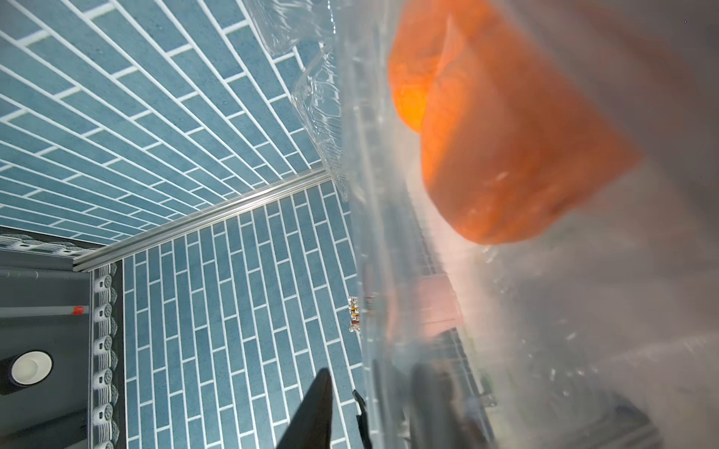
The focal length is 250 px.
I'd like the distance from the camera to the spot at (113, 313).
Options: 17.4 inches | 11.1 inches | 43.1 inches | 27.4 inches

27.4 inches

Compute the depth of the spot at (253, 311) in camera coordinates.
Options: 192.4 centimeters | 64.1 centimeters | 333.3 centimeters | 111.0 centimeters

64.1 centimeters

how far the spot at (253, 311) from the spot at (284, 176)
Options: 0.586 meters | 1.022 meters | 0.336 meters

0.336 meters

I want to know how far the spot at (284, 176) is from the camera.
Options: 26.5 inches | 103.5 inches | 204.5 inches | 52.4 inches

26.5 inches

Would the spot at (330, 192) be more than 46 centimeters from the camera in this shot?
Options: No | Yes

Yes

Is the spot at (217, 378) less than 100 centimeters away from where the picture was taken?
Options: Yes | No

Yes

